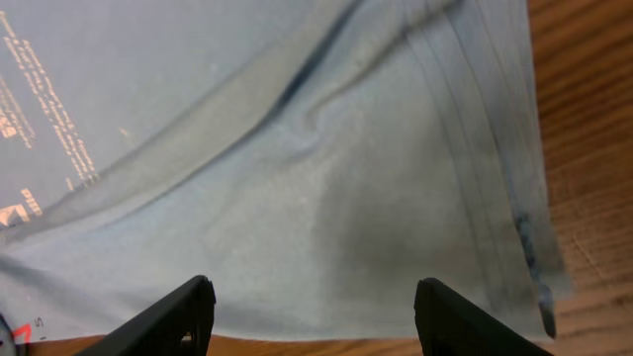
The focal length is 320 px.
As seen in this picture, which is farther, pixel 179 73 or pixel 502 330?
pixel 179 73

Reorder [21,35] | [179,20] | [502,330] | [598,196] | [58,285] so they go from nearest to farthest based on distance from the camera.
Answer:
[502,330] < [598,196] < [179,20] < [21,35] < [58,285]

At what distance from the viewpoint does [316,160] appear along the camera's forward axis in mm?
154

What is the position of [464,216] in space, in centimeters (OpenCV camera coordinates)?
(6.4, 1.7, 13.6)

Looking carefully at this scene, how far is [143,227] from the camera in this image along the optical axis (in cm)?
21.7

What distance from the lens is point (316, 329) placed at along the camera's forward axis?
0.187 meters

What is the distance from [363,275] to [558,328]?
0.085m

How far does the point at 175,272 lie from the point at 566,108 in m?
0.230

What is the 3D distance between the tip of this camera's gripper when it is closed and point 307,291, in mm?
91

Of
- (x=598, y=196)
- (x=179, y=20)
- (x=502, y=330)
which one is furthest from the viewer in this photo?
(x=179, y=20)

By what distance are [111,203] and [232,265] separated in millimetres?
101

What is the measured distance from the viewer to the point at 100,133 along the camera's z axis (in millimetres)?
204

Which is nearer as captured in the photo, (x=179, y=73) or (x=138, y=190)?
(x=179, y=73)

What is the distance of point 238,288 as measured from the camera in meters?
0.201

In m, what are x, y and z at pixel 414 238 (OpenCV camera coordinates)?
(0.047, 0.029, 0.147)

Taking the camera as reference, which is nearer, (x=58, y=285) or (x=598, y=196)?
(x=598, y=196)

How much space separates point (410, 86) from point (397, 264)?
0.273 feet

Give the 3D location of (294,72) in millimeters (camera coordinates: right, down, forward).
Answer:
(-9, -47, 144)

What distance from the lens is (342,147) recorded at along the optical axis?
0.481 feet

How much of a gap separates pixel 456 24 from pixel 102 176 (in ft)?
0.743

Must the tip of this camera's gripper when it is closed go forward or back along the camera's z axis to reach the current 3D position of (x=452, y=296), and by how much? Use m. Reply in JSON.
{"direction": "back", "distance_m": 0.018}

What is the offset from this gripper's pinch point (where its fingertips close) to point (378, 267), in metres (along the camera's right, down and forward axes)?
(0.032, 0.010, 0.065)

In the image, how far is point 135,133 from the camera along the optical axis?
0.193 meters

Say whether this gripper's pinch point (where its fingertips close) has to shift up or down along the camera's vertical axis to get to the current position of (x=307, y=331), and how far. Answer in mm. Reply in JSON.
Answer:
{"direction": "down", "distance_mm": 58}

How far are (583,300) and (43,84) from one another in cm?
31.9

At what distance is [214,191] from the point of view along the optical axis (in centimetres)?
18.3

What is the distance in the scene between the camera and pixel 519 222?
5.06 inches
